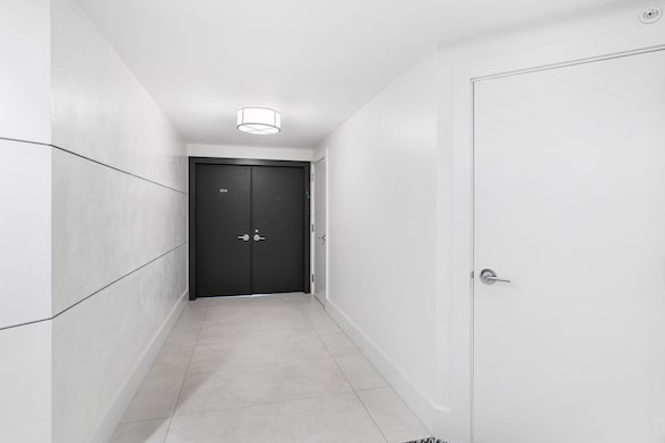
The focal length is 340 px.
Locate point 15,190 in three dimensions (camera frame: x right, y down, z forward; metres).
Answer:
(-1.21, -0.12, 1.32)

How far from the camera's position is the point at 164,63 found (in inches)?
90.4

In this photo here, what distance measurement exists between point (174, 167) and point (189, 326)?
1864 millimetres

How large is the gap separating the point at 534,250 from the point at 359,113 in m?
2.15

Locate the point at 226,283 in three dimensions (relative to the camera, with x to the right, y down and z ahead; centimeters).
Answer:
(-164, 95, 536)

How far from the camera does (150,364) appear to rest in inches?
115

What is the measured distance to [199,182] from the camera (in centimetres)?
522

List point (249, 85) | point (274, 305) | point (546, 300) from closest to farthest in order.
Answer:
point (546, 300) → point (249, 85) → point (274, 305)

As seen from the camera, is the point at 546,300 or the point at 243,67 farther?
the point at 243,67

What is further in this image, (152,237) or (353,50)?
(152,237)

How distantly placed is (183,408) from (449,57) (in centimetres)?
279

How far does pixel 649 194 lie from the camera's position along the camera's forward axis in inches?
60.9

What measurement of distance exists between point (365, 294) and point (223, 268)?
2.92 meters

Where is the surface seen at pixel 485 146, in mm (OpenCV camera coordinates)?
(854, -420, 1890)

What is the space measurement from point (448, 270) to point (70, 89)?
211 cm

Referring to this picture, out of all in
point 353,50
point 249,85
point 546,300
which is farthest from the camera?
point 249,85

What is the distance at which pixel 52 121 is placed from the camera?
4.56 feet

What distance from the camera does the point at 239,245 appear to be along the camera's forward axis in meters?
5.39

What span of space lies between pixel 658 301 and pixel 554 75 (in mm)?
1178

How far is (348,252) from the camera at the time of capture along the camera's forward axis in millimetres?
3731

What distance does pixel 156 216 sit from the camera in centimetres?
322

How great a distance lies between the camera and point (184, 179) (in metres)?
4.87

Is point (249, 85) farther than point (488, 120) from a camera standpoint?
Yes
